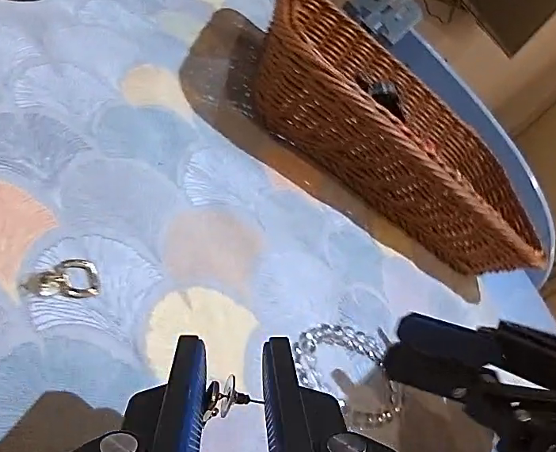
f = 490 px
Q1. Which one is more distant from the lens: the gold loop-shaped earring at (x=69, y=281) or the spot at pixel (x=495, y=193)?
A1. the spot at pixel (x=495, y=193)

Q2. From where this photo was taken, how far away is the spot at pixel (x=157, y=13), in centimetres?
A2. approximately 31.9 cm

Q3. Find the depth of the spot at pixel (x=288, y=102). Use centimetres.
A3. approximately 29.4 cm

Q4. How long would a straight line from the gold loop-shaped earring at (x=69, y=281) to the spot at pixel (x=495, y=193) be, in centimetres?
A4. approximately 40.7 cm

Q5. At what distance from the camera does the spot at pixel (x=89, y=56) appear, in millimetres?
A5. approximately 242 mm

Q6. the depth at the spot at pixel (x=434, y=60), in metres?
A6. approximately 0.588 m

